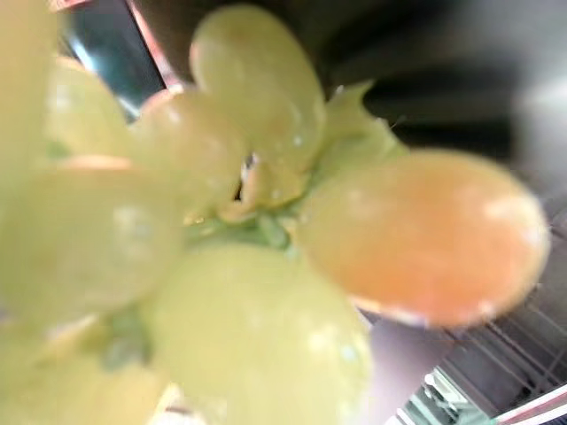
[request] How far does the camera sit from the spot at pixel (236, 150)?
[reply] about 61 mm
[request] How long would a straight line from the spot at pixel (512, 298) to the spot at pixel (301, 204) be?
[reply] about 53 mm
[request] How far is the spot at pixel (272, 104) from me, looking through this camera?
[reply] about 67 mm
